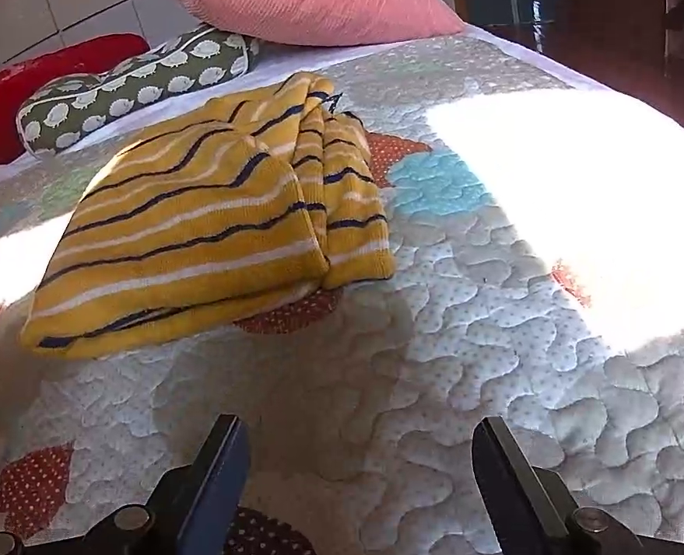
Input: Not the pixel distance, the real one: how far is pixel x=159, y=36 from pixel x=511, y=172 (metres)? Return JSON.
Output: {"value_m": 2.188}
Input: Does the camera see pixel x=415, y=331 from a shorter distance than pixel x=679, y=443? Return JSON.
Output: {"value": false}
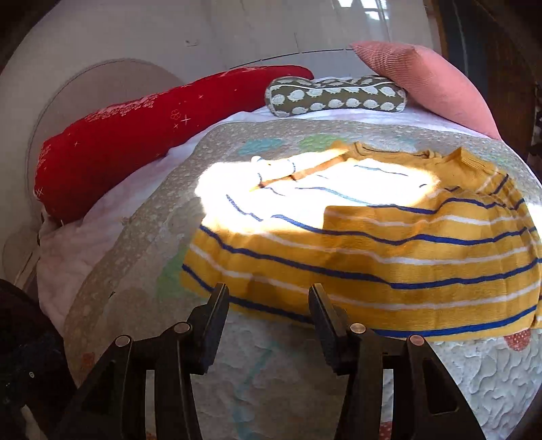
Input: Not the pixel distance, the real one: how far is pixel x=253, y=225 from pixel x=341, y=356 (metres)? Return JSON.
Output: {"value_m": 0.150}
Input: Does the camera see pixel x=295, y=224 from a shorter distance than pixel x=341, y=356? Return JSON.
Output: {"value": false}
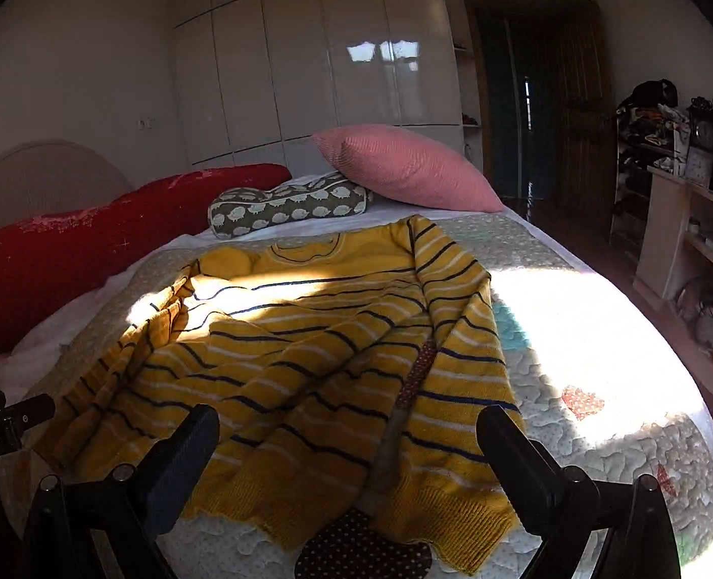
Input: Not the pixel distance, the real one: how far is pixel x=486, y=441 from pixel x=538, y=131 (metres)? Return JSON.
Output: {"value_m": 3.406}
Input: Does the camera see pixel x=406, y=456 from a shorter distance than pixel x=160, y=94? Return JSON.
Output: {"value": true}
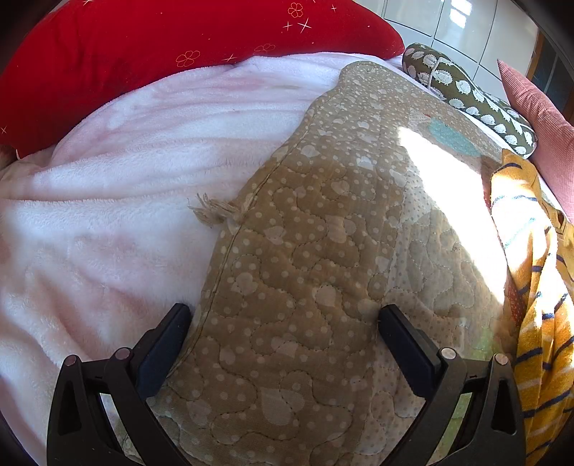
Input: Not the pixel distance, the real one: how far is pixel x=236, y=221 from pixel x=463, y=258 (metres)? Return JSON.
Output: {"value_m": 0.153}
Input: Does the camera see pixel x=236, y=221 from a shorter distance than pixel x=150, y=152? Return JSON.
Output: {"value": true}
